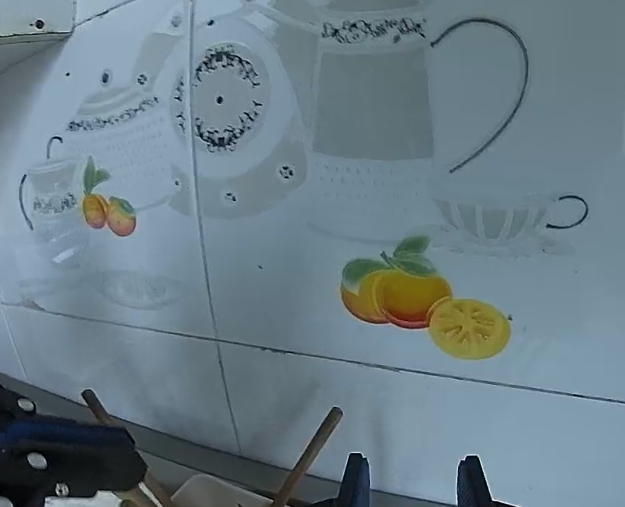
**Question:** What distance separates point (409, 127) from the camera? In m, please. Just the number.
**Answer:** 0.232

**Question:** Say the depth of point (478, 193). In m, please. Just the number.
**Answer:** 0.226

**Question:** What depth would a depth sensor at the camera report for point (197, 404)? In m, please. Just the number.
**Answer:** 0.365

